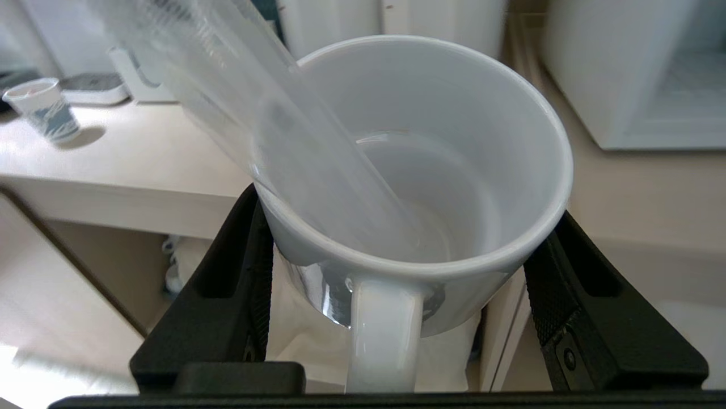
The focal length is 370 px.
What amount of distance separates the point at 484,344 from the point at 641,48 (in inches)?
22.06

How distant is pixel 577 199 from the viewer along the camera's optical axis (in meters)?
0.409

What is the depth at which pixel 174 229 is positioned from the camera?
564 millimetres

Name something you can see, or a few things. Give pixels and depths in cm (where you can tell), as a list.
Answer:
- cup [454, 113]
- mini fridge [590, 69]: 48.0 cm
- clear blurred strip [273, 113]

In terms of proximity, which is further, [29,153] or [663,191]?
[29,153]

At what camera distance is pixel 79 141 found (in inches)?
24.58

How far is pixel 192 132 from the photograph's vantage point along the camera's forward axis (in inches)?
24.06

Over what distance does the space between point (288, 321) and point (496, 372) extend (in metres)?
0.447

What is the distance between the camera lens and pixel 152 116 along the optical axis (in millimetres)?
678

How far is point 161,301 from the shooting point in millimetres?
951

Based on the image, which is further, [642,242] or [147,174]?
[147,174]

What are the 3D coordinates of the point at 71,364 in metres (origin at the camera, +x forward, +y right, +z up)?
(1.248, -0.998, -0.537)

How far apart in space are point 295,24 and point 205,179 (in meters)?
0.335

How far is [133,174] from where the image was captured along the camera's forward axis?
1.743ft

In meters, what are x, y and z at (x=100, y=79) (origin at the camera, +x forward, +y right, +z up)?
(0.773, -0.558, 0.268)

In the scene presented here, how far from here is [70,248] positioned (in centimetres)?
71.3

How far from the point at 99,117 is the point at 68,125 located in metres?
0.075

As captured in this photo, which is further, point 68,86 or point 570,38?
point 68,86
